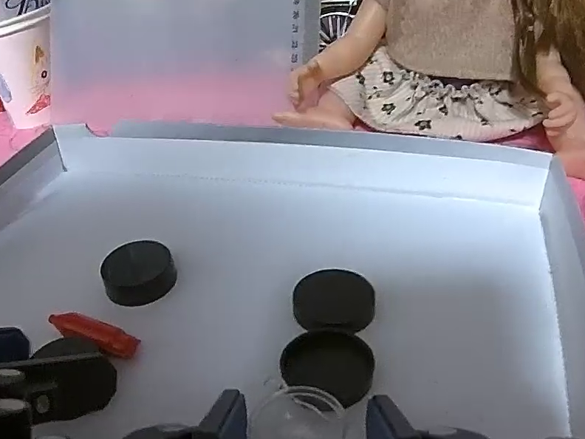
Side to side, the width of the black cap @ (139,273) is about 0.032 meters.
From the viewpoint of this photo, the black cap @ (139,273) is 0.228 meters away.
